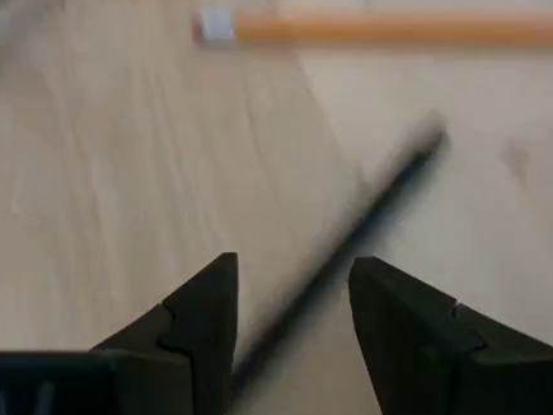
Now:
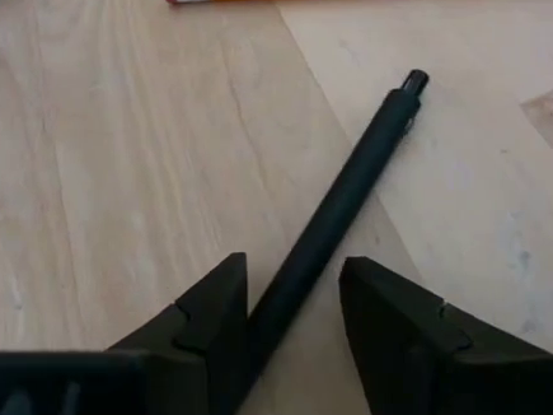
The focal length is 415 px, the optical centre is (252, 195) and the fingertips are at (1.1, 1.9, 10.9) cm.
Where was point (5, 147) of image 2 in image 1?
[43, 159]
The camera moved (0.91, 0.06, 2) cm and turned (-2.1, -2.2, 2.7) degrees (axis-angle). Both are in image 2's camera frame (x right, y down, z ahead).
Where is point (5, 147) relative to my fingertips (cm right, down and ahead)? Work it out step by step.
Same point in image 1: (43, 159)
Lens distortion: small
Without the rotation = (43, 159) rotated by (2.1, 2.2, -2.7) degrees = (60, 154)
Parallax in x = 60 − 5 = 55 px
Pixels from centre = 60 − 252 = -192 px
Depth = (focal length × move right − pixels from centre × move ahead) / parallax = (415 × 0.91 − (-192) × 2) / 55 = (377.65 − (-384)) / 55 = 761.65 / 55 = 13.8 cm
Right of the camera ≈ -8.3 cm
Down from the camera ≈ -1.7 cm
Offset = (right, down, depth) − fingertips = (-8.3, -1.7, 13.8) − (1.1, 1.9, 10.9) = (-9.4, -3.6, 2.9) cm
Between the fingers? no
